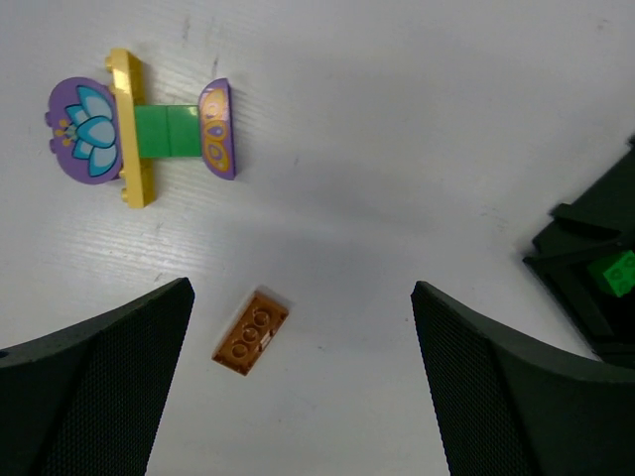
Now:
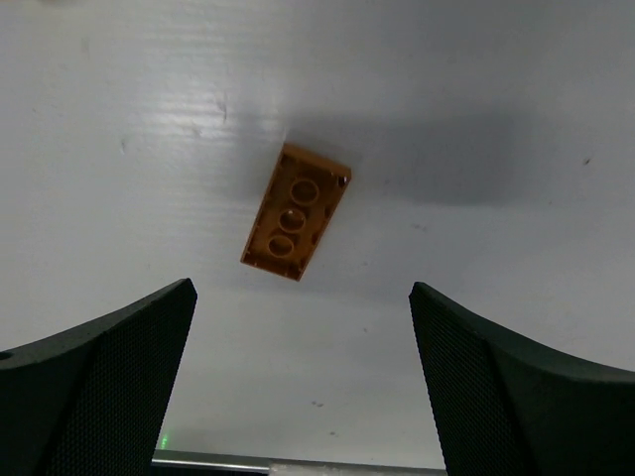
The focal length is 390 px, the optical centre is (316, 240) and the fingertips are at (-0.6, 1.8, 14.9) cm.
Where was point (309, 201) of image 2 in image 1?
[262, 325]
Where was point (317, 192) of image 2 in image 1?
[267, 320]
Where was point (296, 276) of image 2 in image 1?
[244, 372]
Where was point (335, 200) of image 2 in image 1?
[277, 327]
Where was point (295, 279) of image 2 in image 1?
[243, 374]
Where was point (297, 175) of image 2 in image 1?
[258, 309]
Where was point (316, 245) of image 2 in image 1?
[260, 352]
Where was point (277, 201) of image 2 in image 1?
[244, 323]
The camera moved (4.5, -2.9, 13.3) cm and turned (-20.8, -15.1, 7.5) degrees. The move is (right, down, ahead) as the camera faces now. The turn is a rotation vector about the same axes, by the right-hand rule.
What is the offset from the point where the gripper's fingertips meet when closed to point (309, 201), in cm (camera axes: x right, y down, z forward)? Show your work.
Match in image 1: (262, 325)
Lens distortion: small
Corrected for the turn = (262, 325) rotated by (20.8, 15.1, -7.5) degrees = (368, 181)
Shift in x = 368 - 309 = 59 px
Pixels from centre = 368 - 316 = 52 px
Depth = (focal length * move right - pixels from centre * move ahead) / shift = (390 * 4.5 - 52 * 13.3) / 59 = (1755 - 691.6) / 59 = 1063.4 / 59 = 18.0 cm
Right of the camera = (x - centre x) * depth / focal length = (309 - 316) * 18.0 / 390 = -0.3 cm
Down from the camera = (y - centre y) * depth / focal length = (201 - 240) * 18.0 / 390 = -1.8 cm
From the fingertips = (right, down, depth) - fingertips = (-0.3, -1.8, 18.0) - (-0.6, 1.8, 14.9) = (0.3, -3.6, 3.1) cm
Between the fingers? no
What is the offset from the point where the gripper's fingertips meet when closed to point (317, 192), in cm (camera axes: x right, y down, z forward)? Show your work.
Match in image 1: (267, 320)
Lens distortion: small
Corrected for the turn = (267, 320) rotated by (20.8, 15.1, -7.5) degrees = (373, 175)
Shift in x = 373 - 317 = 56 px
Pixels from centre = 373 - 316 = 57 px
Depth = (focal length * move right - pixels from centre * move ahead) / shift = (390 * 4.5 - 57 * 13.3) / 56 = (1755 - 758.1) / 56 = 996.9 / 56 = 17.8 cm
Right of the camera = (x - centre x) * depth / focal length = (317 - 316) * 17.8 / 390 = 0.0 cm
Down from the camera = (y - centre y) * depth / focal length = (192 - 240) * 17.8 / 390 = -2.2 cm
From the fingertips = (right, down, depth) - fingertips = (0.0, -2.2, 17.8) - (-0.6, 1.8, 14.9) = (0.6, -4.0, 2.9) cm
Between the fingers? no
